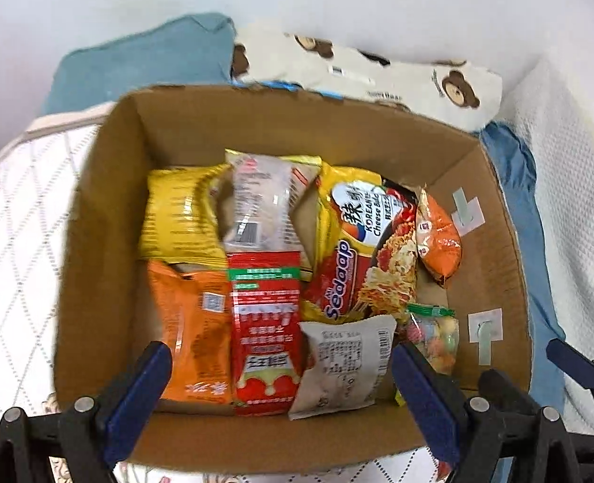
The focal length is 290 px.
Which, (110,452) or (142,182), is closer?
(110,452)

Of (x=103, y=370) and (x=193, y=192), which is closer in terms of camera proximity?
(x=103, y=370)

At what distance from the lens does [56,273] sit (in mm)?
208

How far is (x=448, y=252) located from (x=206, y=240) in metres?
0.20

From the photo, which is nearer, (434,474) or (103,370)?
(103,370)

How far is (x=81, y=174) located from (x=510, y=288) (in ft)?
1.11

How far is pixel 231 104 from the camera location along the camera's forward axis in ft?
0.68

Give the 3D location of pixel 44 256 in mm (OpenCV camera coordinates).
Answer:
(-252, 11, 210)

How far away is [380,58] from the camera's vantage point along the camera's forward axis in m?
0.85

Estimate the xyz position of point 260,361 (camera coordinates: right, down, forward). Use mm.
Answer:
(-27, 91, 207)

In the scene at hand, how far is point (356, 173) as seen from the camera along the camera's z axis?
0.28m

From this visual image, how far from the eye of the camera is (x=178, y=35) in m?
0.71

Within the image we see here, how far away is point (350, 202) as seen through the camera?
0.833ft

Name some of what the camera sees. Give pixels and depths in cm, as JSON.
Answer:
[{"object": "red packet", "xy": [263, 333], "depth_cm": 21.2}, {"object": "grey-white packet", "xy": [344, 361], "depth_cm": 19.0}, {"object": "teal pillow", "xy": [136, 63], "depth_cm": 70.9}, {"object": "Sedaap noodle pack", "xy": [364, 248], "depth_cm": 23.8}, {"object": "open cardboard box", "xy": [99, 271], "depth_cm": 16.1}]

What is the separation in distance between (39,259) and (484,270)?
1.447ft

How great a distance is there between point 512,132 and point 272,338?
1.27m

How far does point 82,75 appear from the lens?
26.77 inches

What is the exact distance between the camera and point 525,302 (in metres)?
0.18
